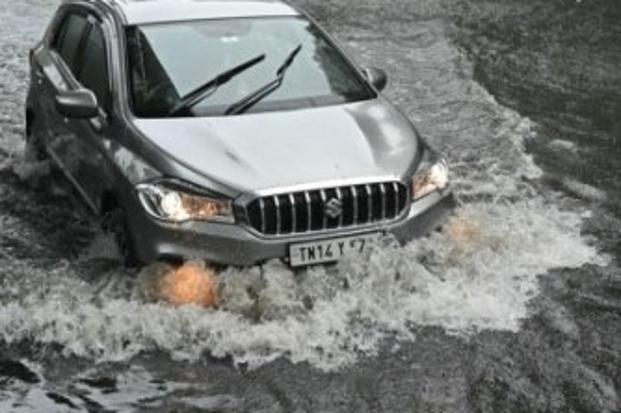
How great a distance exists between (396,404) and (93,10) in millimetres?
4012

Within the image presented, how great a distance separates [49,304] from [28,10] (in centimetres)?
1583

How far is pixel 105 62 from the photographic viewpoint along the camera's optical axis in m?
8.29

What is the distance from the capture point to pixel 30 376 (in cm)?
661

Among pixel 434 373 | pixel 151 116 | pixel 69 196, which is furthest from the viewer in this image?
pixel 69 196

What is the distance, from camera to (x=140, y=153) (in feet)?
24.2

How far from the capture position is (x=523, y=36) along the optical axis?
62.7 ft

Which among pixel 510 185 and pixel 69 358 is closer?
pixel 69 358

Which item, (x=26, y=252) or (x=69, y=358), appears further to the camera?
(x=26, y=252)

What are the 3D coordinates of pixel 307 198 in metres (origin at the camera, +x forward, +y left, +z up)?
(6.92, 0.01, 0.04)

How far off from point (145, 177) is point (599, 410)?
269cm

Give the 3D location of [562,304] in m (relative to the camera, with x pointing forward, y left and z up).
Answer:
(7.39, -1.40, -0.54)

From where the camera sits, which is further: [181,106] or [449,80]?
[449,80]

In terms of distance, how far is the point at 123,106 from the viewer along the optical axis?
25.5 feet

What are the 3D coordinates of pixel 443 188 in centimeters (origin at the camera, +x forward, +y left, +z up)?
(758, -75, 10)

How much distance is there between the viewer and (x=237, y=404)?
6.14m

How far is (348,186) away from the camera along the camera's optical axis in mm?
6986

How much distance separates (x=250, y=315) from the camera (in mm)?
6924

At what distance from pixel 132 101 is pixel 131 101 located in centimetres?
1

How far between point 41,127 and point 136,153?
260cm

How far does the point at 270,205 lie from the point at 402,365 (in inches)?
42.4

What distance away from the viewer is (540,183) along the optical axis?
33.7 ft

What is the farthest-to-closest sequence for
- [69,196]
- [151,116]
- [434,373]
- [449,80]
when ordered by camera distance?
[449,80] > [69,196] > [151,116] > [434,373]
